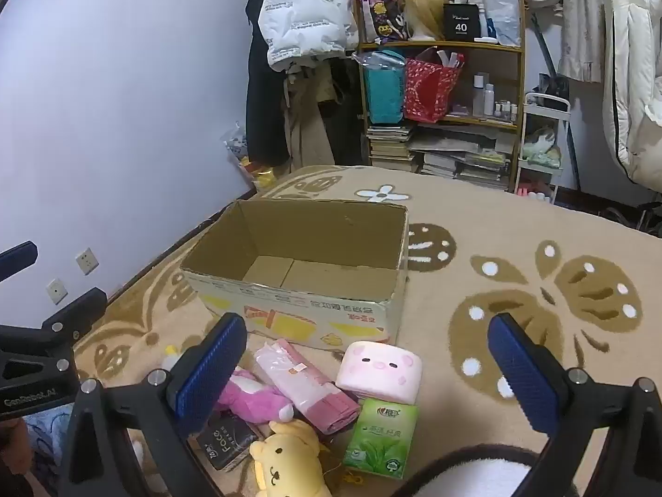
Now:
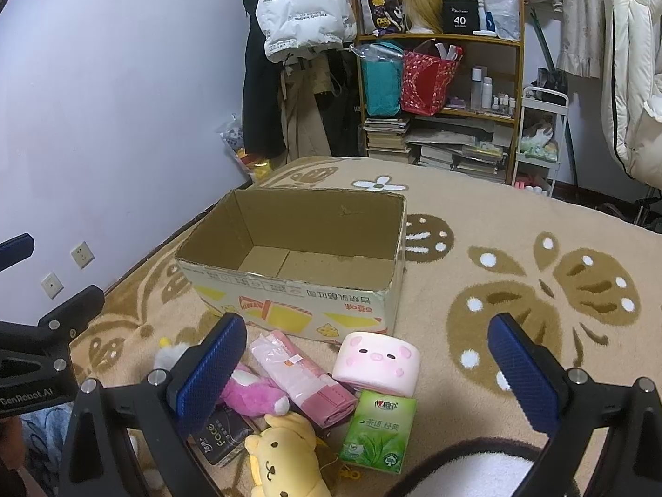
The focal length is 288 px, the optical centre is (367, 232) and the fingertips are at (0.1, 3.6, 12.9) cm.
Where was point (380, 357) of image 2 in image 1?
[382, 366]
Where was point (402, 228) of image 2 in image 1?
[404, 239]
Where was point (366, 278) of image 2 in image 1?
[369, 288]
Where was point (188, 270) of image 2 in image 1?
[194, 279]
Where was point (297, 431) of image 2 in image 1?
[301, 437]
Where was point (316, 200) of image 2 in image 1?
[320, 210]
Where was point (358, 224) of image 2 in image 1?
[361, 234]
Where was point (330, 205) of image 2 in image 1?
[334, 216]
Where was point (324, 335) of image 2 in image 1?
[328, 344]
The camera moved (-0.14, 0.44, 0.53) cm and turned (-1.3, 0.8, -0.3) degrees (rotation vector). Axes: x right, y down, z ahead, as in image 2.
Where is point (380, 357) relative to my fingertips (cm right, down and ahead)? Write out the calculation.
Match in image 1: (382, 366)
Lens distortion: small
With the camera's turn undone = (382, 366) rotated by (1.3, -0.8, 0.3) degrees = (377, 358)
Parallax in x = 377 - 380 = -3 px, too small to triangulate
Estimated depth: about 24.1 cm
Right of the camera: about 1.1 cm
Down from the camera: about 11.3 cm
Offset = (right, down, depth) - fingertips = (1.1, 11.3, 24.1) - (0.1, 3.6, 12.9) = (1.0, 7.7, 11.2) cm
Would the fingertips close on that exact spot? no
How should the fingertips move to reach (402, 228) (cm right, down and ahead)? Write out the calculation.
Match in image 1: (404, 239)
Lens distortion: small
With the camera's turn undone = (404, 239) rotated by (1.3, -0.8, 0.3) degrees = (400, 233)
Parallax in y = 233 - 228 = 5 px, too small to triangulate
Estimated depth: about 28.7 cm
Right of the camera = (x - centre x) * depth / focal length = (402 - 367) * 28.7 / 288 = 3.5 cm
Down from the camera = (y - centre y) * depth / focal length = (228 - 232) * 28.7 / 288 = -0.4 cm
Offset = (right, down, depth) - fingertips = (3.5, -0.4, 28.7) - (0.1, 3.6, 12.9) = (3.4, -4.0, 15.8) cm
Would the fingertips close on that exact spot? no
